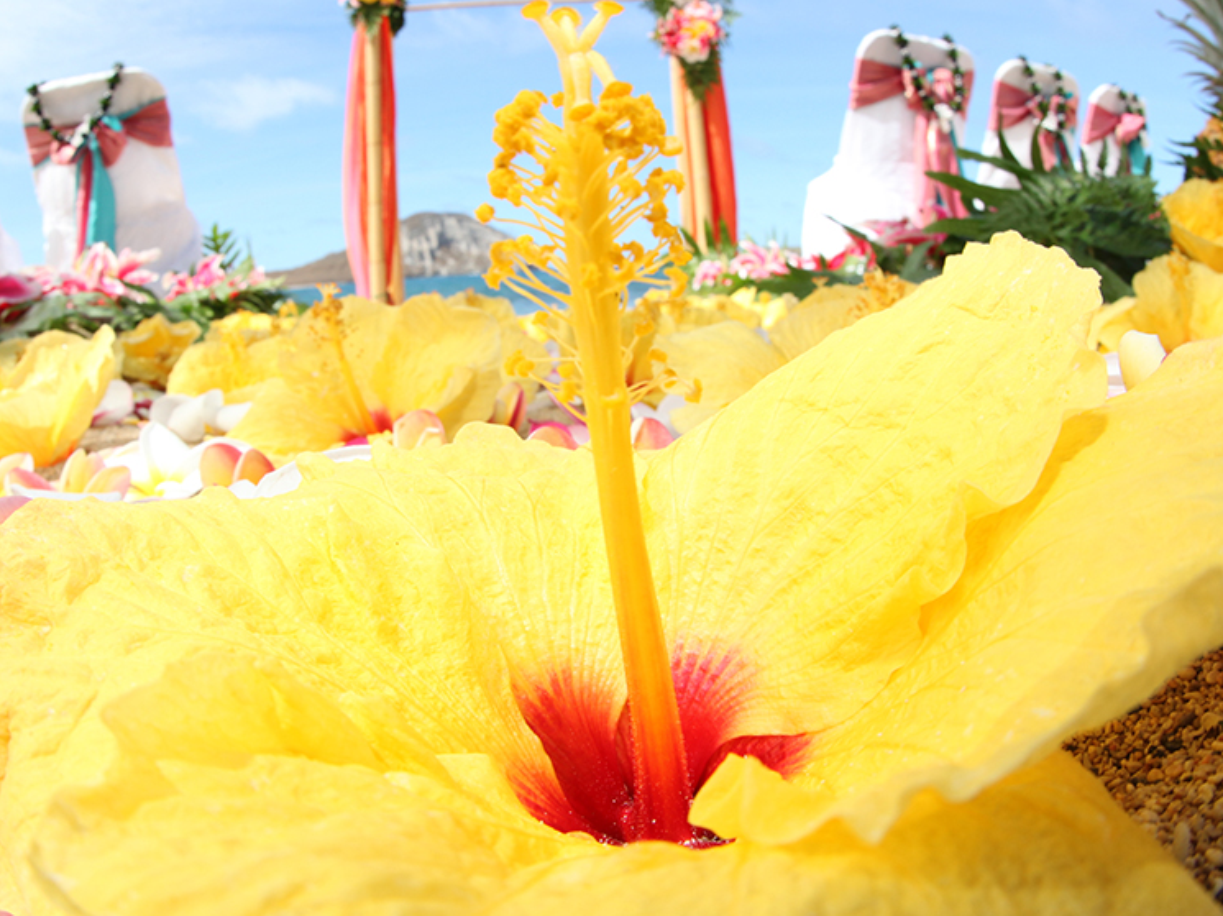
[request] distance camera the yellow hibiscus petal at pixel (1090, 586)
A: 60 mm
B: 123 mm
[reply] B
[request] How far from the camera would you say the red flower center at pixel (608, 746) is?
A: 1345 mm
B: 633 mm
C: 298 mm
D: 140 mm
[reply] D
[request] The hibiscus stamen column at pixel (593, 293) — depth?
A: 137 mm
B: 211 mm
[reply] A
[request] Estimate the distance between the camera and point (596, 649).
A: 209 mm
B: 303 mm
C: 144 mm
[reply] C
[request] Along the viewing direction, how far away is point (478, 491)?
A: 314 mm
B: 70 mm
C: 148 mm
D: 664 mm
[reply] C
[request] Along the viewing direction, how far away is point (772, 557)?
A: 66 mm
B: 141 mm
[reply] B
[request] Point (348, 613) is how far from the camera?
A: 139 mm
B: 223 mm
[reply] A
